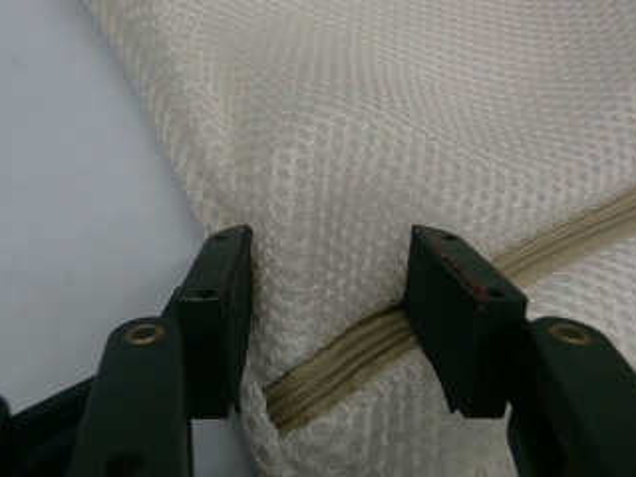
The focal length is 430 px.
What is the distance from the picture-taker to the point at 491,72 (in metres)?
0.15

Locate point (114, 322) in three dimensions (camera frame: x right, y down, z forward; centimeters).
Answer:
(-5.4, 2.2, 11.0)

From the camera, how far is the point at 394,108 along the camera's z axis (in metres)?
0.12

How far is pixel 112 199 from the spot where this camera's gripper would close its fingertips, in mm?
67

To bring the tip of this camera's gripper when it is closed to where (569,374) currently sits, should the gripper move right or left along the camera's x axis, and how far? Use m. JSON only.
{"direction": "right", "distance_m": 0.032}

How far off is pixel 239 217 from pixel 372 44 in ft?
0.31

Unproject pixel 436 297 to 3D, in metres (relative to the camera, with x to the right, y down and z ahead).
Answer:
(0.023, 0.011, 0.085)

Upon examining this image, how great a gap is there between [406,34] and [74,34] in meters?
0.12

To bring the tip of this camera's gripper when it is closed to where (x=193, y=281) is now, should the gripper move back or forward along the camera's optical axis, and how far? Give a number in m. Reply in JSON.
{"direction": "back", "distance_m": 0.040}

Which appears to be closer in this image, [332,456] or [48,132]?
[332,456]

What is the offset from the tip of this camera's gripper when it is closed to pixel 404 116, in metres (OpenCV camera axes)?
(0.021, -0.041, 0.006)

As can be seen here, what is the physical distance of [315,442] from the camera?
0.09 m

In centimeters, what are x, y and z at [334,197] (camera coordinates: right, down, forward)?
(0.4, -0.9, 9.9)

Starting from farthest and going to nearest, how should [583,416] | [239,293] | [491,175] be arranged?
[491,175], [239,293], [583,416]

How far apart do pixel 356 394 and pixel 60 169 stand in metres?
0.11

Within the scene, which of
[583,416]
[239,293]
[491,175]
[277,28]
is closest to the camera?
[583,416]

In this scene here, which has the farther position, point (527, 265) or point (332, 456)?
point (527, 265)

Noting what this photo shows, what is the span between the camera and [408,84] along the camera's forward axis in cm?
14.2

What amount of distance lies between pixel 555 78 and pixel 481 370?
0.12 meters

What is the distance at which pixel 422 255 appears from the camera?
0.09 meters

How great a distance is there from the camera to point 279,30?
0.508ft

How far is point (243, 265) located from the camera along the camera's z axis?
0.09 m

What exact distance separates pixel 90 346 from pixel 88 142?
6.5 cm

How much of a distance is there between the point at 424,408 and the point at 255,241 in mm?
51

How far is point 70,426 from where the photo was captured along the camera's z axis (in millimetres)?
60

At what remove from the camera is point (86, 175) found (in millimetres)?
127
